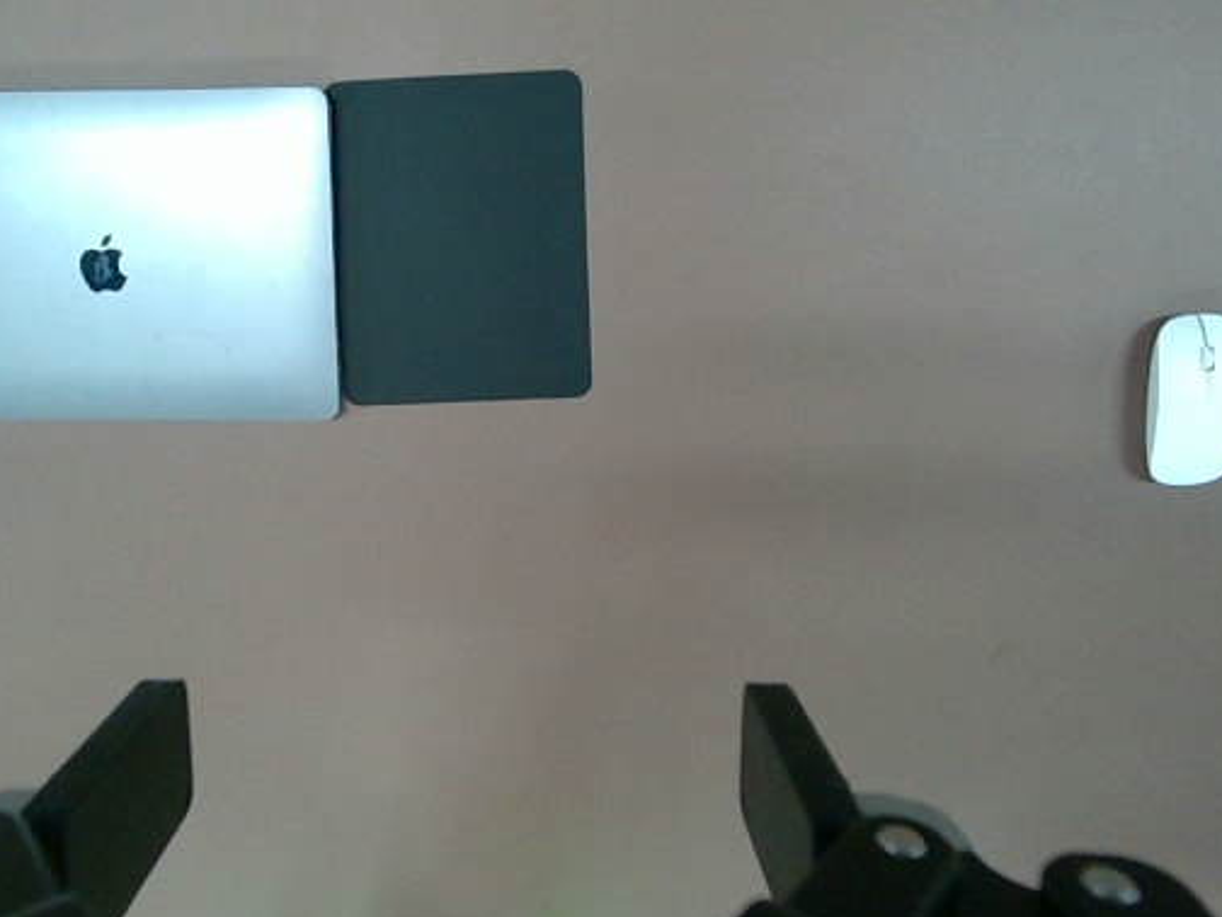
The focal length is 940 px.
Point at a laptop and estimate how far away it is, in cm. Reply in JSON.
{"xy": [93, 255], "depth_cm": 60.3}
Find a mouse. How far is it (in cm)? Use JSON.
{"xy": [1198, 389], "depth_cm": 59.0}
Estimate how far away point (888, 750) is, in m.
0.660
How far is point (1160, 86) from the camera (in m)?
0.582
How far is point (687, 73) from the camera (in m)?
0.586
